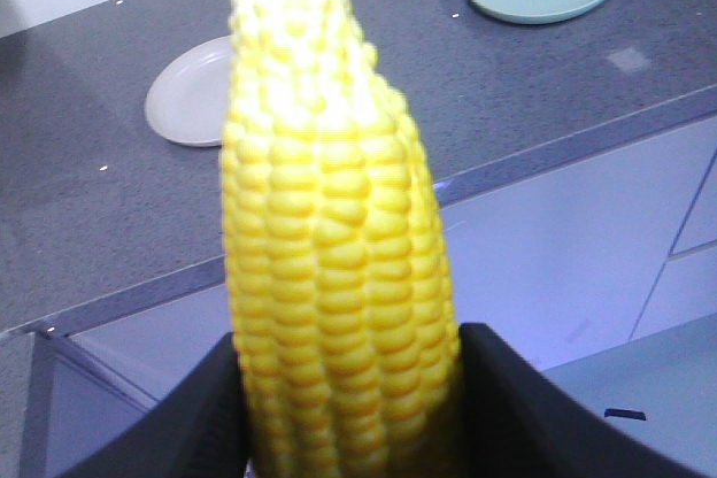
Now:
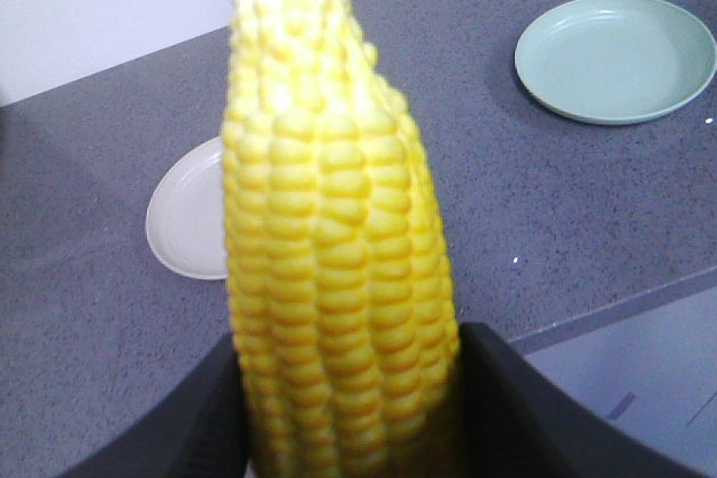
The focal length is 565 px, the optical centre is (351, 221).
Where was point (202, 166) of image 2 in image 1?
[195, 65]
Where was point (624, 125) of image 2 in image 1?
[548, 25]
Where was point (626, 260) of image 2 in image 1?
[537, 121]
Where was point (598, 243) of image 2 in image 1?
[516, 110]
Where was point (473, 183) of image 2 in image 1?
[421, 72]
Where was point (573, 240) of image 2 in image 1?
[497, 109]
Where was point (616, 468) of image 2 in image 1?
on the gripper
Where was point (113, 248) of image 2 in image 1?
[118, 131]
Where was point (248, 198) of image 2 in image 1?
moved
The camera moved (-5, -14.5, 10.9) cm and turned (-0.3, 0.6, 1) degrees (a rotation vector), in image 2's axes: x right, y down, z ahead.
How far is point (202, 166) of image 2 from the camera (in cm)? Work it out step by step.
Same point in image 1: (195, 65)
Lens distortion: small
Without the rotation = (195, 65) rotated by (0.3, -0.6, -1) degrees = (186, 64)
Parallax in y = 64 - 166 = -102 px
Pixels from centre = 64 - 221 = -157 px
Depth = (focal length * move down - pixels from centre * move ahead) / parallax = (565 * (-14.5) - (-157) * 10.9) / (-102) = (-8192.5 - (-1711.3)) / (-102) = -6481.2 / (-102) = 63.5 cm
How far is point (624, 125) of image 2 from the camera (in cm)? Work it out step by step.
Same point in image 1: (548, 25)
Lens distortion: small
Without the rotation = (548, 25) rotated by (0.3, -0.6, -1) degrees = (538, 19)
Parallax in y = 19 - 125 = -106 px
Pixels from centre = 19 - 221 = -202 px
Depth = (focal length * move down - pixels from centre * move ahead) / parallax = (565 * (-14.5) - (-202) * 10.9) / (-106) = (-8192.5 - (-2201.8)) / (-106) = -5990.7 / (-106) = 56.5 cm
